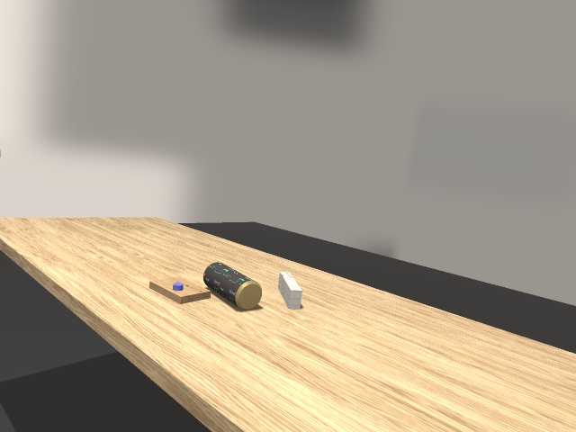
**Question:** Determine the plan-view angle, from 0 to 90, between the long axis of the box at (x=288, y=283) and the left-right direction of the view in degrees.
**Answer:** 79

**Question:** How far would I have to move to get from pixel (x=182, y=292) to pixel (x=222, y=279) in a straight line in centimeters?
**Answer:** 7.3

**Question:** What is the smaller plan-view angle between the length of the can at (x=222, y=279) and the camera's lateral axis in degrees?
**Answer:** 53

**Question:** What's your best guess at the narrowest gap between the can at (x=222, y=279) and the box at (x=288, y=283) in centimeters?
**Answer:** 5.3

